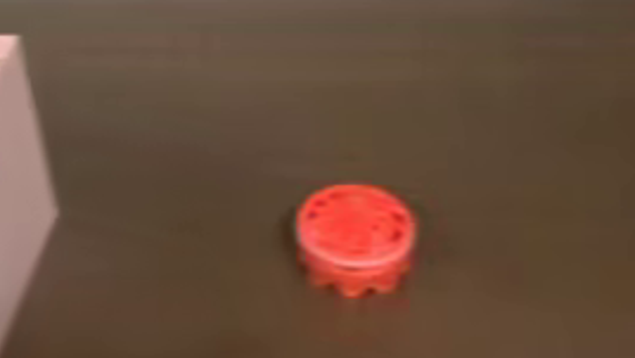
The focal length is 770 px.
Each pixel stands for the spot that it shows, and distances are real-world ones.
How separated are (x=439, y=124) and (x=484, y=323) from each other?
0.149 metres

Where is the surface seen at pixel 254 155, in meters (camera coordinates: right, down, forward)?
(-0.036, -0.014, 0.434)

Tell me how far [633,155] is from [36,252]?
0.318 m

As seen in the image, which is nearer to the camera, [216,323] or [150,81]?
[216,323]

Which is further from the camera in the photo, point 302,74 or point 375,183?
point 302,74

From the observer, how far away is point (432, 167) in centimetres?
43.0

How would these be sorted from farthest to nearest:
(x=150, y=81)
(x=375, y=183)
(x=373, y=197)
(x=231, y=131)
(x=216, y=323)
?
(x=150, y=81) → (x=231, y=131) → (x=375, y=183) → (x=373, y=197) → (x=216, y=323)

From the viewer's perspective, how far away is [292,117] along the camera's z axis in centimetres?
46.6

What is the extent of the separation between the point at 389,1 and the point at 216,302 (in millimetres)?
330

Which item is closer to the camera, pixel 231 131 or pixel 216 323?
pixel 216 323

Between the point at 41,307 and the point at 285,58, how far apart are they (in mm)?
253

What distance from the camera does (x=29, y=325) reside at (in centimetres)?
33.2

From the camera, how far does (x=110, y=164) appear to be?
0.425 m

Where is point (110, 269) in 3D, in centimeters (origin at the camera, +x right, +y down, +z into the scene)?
(-9.8, 4.2, 36.1)

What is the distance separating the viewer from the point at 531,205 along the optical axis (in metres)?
0.406

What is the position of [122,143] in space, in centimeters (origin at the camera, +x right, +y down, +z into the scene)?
(-11.5, -2.1, 44.2)

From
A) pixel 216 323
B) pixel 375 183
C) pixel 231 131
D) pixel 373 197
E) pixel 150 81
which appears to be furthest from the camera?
pixel 150 81

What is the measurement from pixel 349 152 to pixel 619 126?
0.515 ft

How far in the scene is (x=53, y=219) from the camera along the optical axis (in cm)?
38.5

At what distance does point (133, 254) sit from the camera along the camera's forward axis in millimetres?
369

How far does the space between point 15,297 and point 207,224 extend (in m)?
0.099

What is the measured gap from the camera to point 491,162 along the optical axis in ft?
1.426

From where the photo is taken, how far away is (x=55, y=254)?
36.7cm
